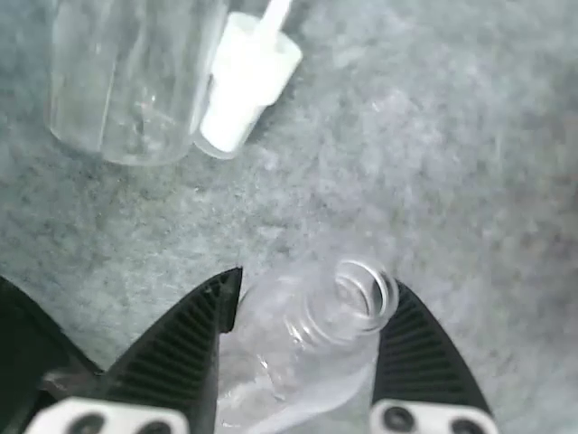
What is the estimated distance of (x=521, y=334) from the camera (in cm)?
19.7

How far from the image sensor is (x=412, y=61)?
13.2 cm

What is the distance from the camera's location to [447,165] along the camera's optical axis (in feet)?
0.496

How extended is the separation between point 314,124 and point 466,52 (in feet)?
0.175

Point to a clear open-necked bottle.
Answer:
[298, 353]

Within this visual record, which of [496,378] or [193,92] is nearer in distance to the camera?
[193,92]

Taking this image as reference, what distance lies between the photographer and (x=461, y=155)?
0.489ft

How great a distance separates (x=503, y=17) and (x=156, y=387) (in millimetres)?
139

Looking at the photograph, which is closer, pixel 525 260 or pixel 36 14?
pixel 36 14

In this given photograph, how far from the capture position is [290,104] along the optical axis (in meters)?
0.140

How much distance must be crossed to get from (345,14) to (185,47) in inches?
2.00

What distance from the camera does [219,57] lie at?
4.64 inches

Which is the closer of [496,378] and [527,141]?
[527,141]

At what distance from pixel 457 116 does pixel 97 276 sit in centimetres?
16.7

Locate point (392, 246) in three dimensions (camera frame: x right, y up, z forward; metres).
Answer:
(0.040, -0.012, 0.171)

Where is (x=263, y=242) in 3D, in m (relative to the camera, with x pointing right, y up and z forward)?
(-0.015, -0.010, 0.172)

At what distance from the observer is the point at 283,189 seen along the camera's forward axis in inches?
6.23

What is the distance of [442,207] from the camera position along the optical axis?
0.161m
